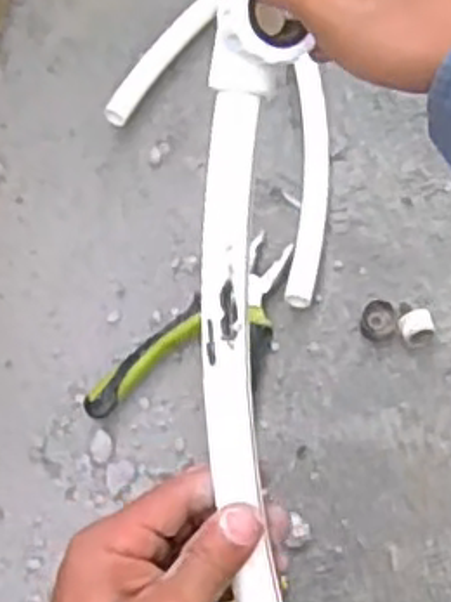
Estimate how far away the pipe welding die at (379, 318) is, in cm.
77.2
